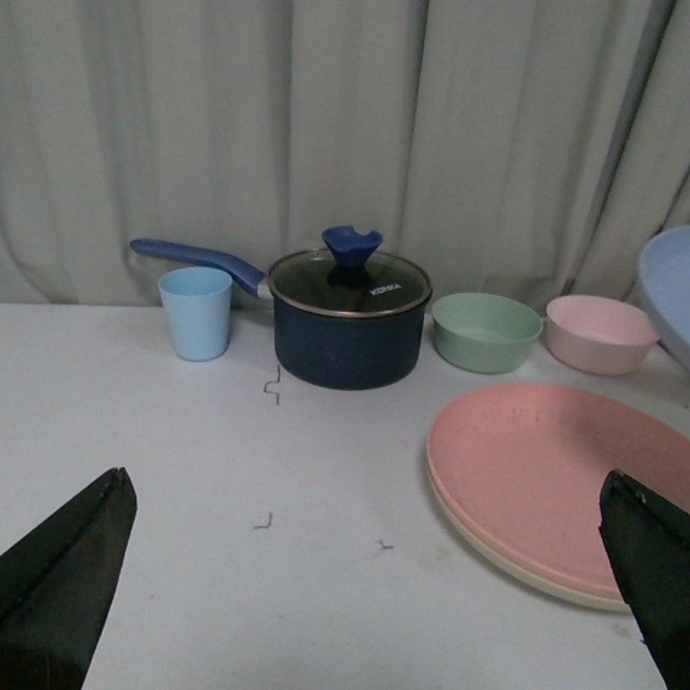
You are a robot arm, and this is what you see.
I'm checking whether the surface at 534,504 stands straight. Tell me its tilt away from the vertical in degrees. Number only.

89

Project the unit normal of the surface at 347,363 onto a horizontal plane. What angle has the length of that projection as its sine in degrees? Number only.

85

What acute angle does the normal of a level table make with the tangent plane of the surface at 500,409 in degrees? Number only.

51

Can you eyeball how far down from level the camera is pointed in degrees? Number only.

30

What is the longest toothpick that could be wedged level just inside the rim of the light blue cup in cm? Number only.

6.7

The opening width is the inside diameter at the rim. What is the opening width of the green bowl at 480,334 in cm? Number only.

11.3

